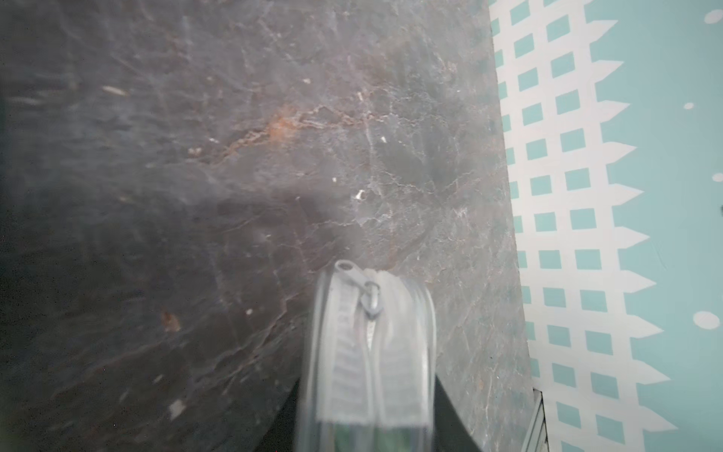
[INFO] lens-to-pixel column 188, row 389 distance (cm): 8.2
[INFO] lens-to-pixel column 206, row 328 distance (cm): 8.7
[INFO] lens-to-pixel column 299, row 369 distance (cm): 11.1
